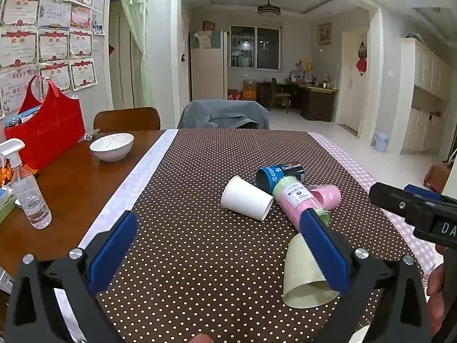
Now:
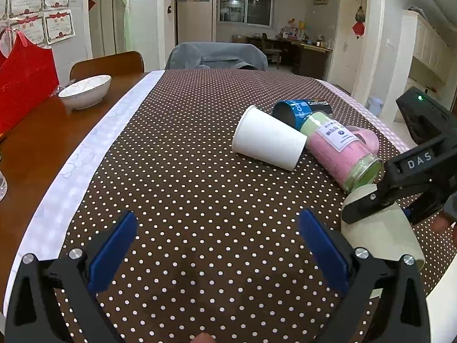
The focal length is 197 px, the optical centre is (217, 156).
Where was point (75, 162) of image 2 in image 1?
[112, 208]
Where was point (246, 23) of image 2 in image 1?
[256, 68]
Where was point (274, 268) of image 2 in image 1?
[237, 280]
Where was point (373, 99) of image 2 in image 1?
[378, 135]
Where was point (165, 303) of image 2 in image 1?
[170, 294]
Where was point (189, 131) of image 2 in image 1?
[194, 190]
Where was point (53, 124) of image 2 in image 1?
[86, 172]
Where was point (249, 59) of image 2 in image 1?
[252, 115]
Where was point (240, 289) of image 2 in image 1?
[215, 289]
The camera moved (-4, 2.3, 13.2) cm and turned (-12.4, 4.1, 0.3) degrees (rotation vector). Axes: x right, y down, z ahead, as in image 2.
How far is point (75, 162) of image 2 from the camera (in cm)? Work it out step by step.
Match in image 1: (112, 208)
Lens distortion: too large to triangulate
Depth by eye ≈ 25.9 cm
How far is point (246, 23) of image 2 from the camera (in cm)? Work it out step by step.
Match in image 1: (256, 68)
Lens distortion: too large to triangulate
Depth by eye ≈ 404.1 cm
